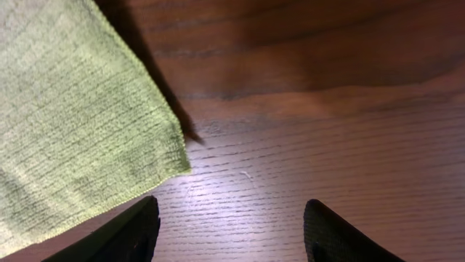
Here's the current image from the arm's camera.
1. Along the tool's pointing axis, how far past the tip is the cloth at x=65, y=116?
6.5 centimetres
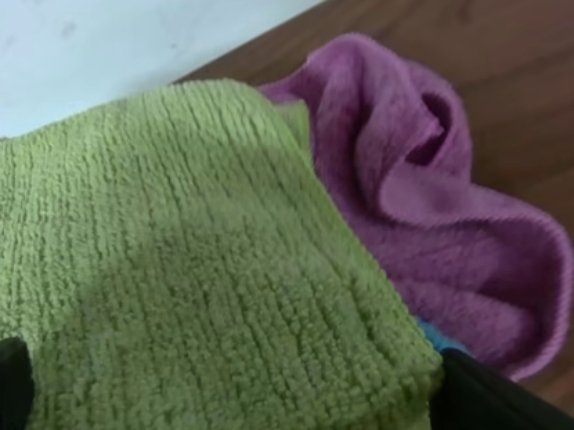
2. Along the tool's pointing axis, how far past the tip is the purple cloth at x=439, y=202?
8.6 centimetres
